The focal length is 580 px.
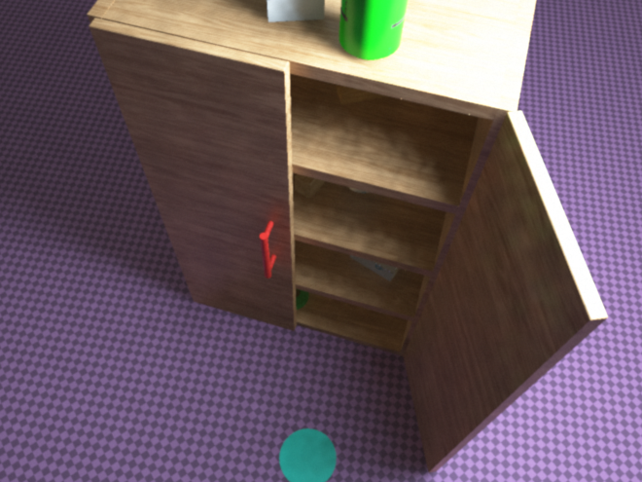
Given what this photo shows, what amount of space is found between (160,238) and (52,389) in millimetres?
367

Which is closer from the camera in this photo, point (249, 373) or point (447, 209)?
point (447, 209)

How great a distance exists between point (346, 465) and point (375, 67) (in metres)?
0.719

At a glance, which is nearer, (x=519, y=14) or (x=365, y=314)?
(x=519, y=14)

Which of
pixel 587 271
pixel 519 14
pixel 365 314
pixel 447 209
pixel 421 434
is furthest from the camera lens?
pixel 365 314

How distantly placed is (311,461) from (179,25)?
75.0 cm

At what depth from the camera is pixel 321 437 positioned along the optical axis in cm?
104.1

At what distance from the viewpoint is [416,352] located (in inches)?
39.84

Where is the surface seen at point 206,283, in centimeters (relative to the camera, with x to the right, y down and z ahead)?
(-21.3, 8.0, 107.7)

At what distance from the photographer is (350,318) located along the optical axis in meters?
1.149

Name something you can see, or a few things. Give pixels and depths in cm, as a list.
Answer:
- jar (374,5): 52.4 cm
- coaster (307,458): 102.2 cm

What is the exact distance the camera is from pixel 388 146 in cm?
74.1

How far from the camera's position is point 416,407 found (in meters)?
1.055

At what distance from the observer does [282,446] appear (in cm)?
103.1

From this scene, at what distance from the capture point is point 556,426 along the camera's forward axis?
1.068m

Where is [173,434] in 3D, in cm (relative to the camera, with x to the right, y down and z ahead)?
(-26.6, 34.9, 104.1)

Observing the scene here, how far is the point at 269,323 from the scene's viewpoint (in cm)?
115.1

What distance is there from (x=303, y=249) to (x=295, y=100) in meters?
0.330
